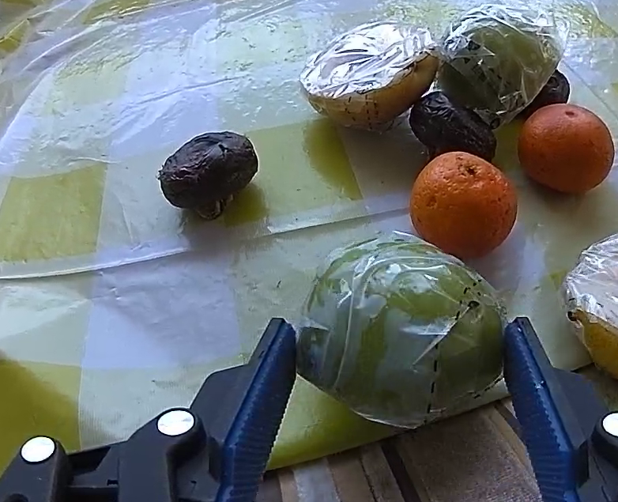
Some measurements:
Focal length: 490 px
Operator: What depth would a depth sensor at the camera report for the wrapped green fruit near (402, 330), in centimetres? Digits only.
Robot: 10.6
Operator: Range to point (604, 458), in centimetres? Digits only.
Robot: 6.5
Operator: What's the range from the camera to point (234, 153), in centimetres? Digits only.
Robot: 18.0
